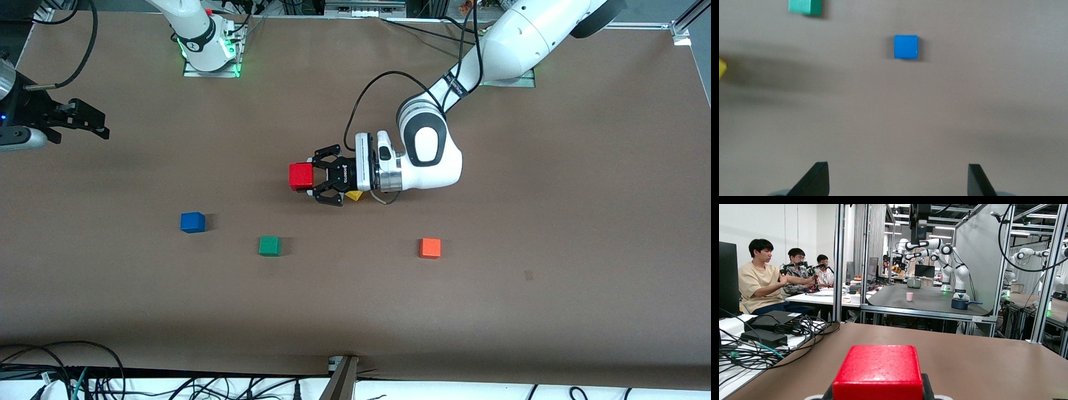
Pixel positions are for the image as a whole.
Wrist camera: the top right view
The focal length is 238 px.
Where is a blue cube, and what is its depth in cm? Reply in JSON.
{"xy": [906, 47], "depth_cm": 51.4}
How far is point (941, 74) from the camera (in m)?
0.565
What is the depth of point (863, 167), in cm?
61.3
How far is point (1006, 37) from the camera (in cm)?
54.4
